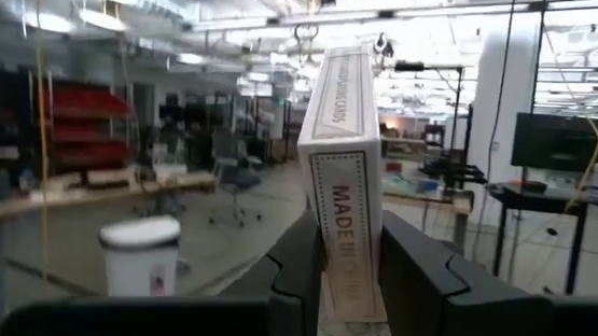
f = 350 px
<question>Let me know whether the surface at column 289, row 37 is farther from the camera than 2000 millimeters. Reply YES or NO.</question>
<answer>YES</answer>
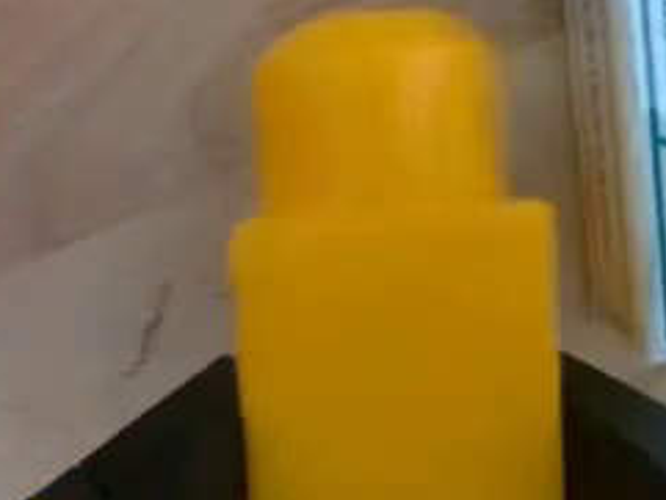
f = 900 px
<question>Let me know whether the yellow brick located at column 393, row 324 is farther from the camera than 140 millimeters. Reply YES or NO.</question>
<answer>NO</answer>
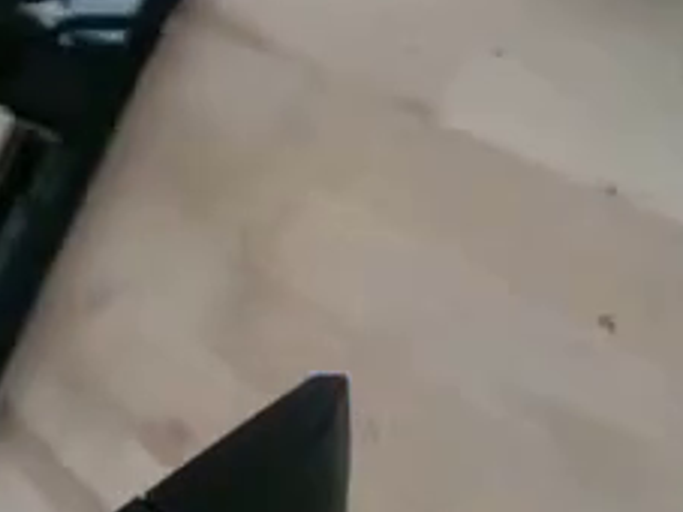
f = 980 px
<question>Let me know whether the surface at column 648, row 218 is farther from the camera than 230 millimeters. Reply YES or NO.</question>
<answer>YES</answer>
